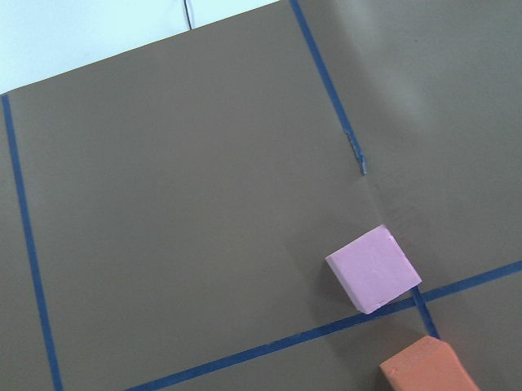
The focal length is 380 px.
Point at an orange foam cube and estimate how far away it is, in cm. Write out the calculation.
Pixel: (428, 366)
Endpoints: (382, 363), (460, 363)
Size in the image = 460 − 382 = 78 px
Physical size ≈ 7.3 cm
Depth = focal length × physical size ÷ size in the image = 380 × 7.3 ÷ 78 = 35.6 cm
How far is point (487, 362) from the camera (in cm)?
38.1
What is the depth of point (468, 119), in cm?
43.5
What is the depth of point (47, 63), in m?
0.523
